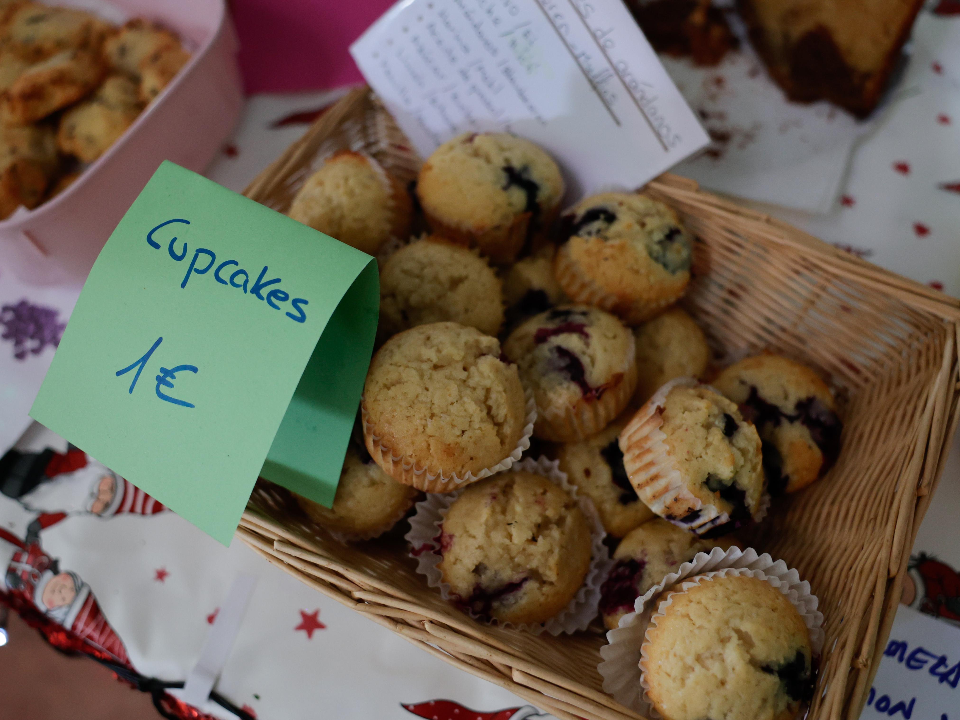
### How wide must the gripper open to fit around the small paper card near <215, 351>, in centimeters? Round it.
9 centimeters or so.

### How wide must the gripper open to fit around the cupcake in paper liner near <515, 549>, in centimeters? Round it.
7 centimeters or so.

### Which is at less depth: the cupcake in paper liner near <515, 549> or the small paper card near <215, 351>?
The small paper card is closest.

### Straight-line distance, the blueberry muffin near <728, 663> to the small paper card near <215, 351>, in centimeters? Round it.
I'd say 18 centimeters.

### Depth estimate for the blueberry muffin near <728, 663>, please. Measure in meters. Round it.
The blueberry muffin near <728, 663> sits about 0.26 meters away.

